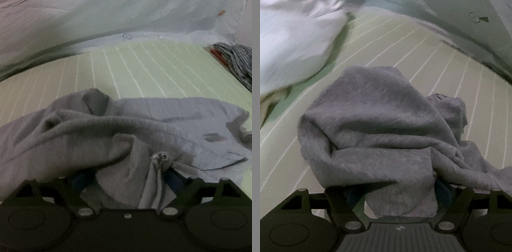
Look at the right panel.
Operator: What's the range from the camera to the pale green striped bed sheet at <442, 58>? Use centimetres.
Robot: Around 28.7 cm.
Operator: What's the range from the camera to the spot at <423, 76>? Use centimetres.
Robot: Around 24.7 cm.
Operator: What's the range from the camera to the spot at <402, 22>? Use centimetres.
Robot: Around 35.4 cm.
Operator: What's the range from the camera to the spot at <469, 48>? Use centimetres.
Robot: Around 31.9 cm.
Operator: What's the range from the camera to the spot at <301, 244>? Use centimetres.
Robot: Around 3.9 cm.
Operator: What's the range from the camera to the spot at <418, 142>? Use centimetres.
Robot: Around 11.6 cm.
